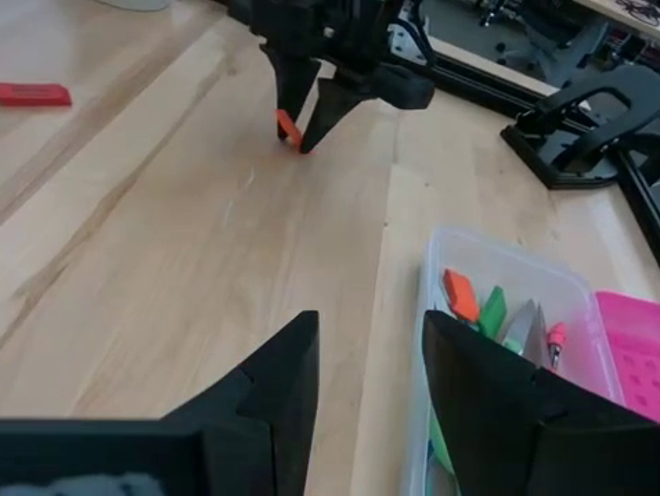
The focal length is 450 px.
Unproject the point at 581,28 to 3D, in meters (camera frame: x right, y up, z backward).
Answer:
(1.550, 1.351, -2.753)

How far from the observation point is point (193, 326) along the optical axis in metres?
0.257

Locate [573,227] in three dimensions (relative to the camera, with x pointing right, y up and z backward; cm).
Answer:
(25.1, 2.1, -46.1)

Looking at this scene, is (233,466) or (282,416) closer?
(233,466)

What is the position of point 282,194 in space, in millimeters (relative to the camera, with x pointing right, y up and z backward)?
(-38, 42, -358)

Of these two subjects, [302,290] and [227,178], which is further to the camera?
[227,178]

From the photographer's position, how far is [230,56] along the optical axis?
0.480m

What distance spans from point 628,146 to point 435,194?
339mm

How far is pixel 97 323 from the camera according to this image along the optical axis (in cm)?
24.1

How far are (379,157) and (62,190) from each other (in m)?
0.272

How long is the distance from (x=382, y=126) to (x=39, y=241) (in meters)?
0.338

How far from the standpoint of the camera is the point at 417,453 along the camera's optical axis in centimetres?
21.2

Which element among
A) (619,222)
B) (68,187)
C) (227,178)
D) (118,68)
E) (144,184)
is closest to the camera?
(68,187)

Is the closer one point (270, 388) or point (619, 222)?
point (270, 388)

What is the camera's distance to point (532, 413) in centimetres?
6.0

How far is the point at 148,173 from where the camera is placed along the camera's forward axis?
327 millimetres

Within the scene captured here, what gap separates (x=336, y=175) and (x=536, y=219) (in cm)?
21.0

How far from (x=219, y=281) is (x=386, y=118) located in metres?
0.298

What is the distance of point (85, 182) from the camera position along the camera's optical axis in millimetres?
304

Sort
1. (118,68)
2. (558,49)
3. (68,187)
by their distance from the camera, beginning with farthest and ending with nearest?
(558,49)
(118,68)
(68,187)

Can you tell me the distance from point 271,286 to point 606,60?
4.081m

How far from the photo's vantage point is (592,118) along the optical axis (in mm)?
625

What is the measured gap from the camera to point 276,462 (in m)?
0.060
